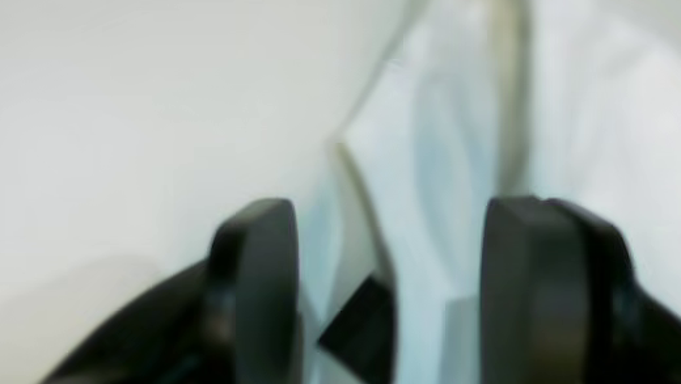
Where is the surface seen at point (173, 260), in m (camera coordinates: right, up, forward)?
(-0.036, -0.015, 0.158)

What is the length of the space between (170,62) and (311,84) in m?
0.032

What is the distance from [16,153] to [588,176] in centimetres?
13.5

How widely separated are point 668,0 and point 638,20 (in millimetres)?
14

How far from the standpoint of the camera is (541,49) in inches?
7.56

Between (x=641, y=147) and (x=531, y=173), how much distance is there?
36mm

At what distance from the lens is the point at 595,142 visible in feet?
0.617

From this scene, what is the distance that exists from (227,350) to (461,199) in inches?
3.93

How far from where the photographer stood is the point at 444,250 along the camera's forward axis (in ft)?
0.557

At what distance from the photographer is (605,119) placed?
0.191m

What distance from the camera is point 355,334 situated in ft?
0.528

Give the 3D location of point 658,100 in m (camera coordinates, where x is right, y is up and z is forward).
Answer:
(0.089, 0.026, 0.196)

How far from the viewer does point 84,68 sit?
0.165 m

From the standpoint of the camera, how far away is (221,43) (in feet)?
0.569

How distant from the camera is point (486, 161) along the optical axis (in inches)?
7.07

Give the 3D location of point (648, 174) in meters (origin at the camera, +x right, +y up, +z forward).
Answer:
(0.084, 0.005, 0.189)

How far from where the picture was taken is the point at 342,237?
16.7cm
